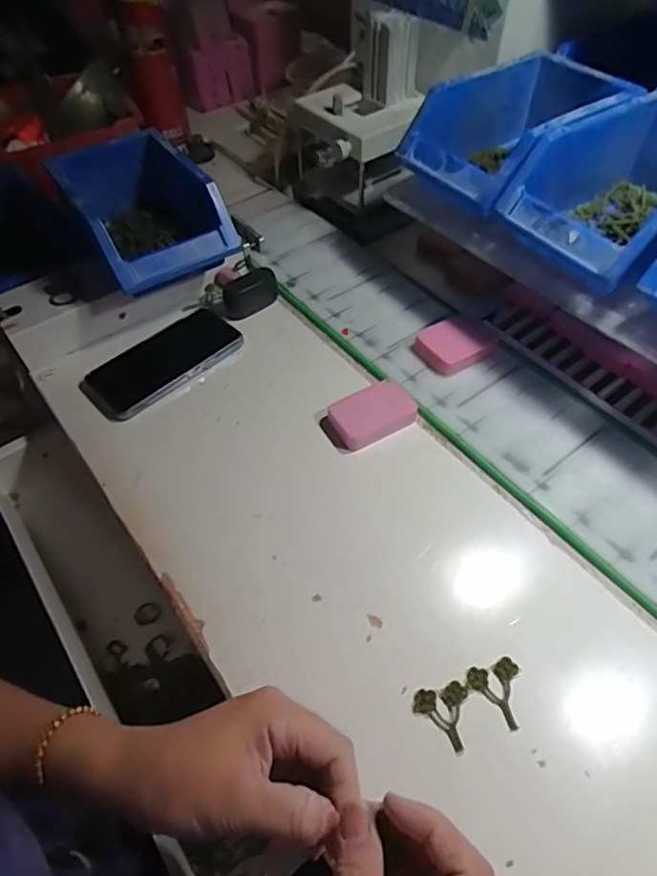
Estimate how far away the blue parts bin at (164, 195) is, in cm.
56.0
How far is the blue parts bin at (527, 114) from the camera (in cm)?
49.5
